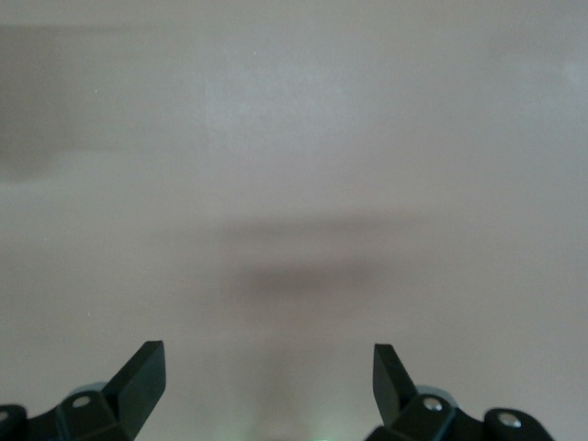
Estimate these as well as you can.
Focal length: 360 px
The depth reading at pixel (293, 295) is 0.59 m.
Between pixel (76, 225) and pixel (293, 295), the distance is 0.36 m.
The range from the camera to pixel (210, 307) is 0.59 m.
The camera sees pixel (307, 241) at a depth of 0.57 m.
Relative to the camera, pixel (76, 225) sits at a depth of 0.56 m.
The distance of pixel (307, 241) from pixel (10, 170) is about 0.47 m.
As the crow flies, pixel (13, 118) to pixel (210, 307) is 0.41 m.
